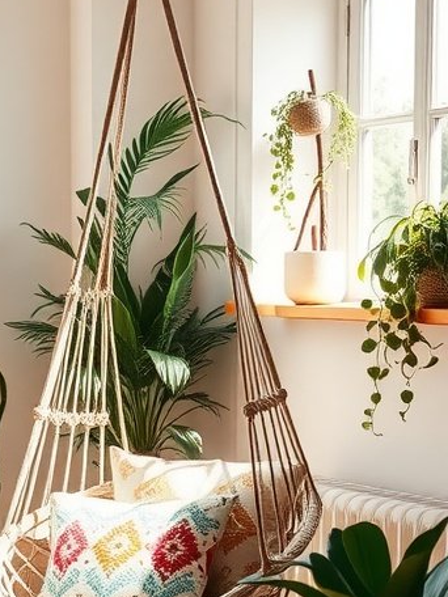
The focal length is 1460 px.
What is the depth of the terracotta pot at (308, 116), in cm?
416.8
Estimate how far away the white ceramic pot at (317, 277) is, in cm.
415.6
